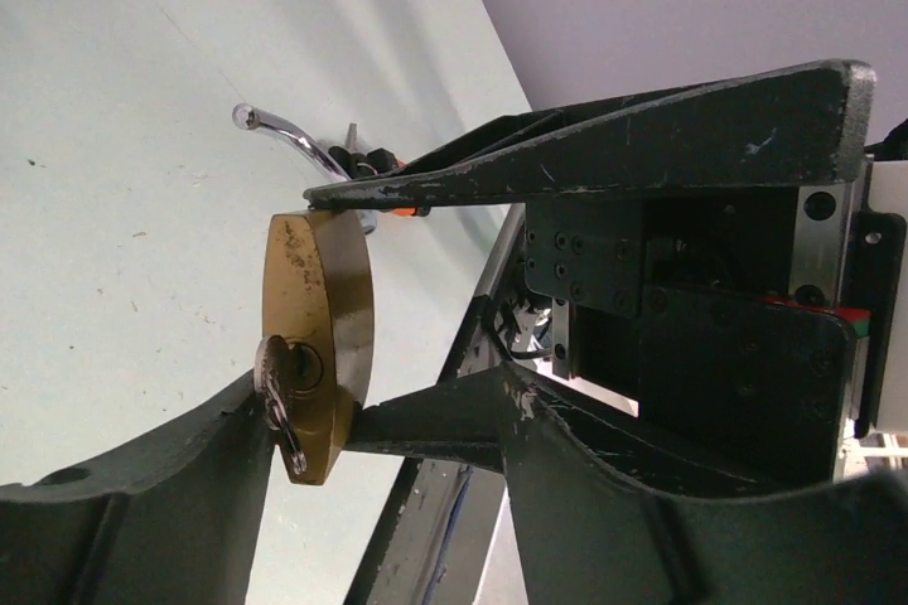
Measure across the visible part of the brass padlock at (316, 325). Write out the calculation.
Real span ≈ 6.8 cm
Endpoints: (303, 483), (327, 211)
Span in the image = √((327 - 303)² + (483 - 211)²) = 273 px
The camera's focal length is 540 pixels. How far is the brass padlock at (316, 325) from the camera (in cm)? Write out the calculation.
Distance from the camera = focal length · real span / span in the image = 540 · 6.8 / 273 = 13.5 cm
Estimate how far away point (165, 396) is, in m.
0.27
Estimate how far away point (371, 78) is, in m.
0.45
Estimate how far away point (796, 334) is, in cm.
11.4
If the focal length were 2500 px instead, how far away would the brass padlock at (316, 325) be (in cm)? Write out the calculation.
Distance from the camera = focal length · real span / span in the image = 2500 · 6.8 / 273 = 62.3 cm
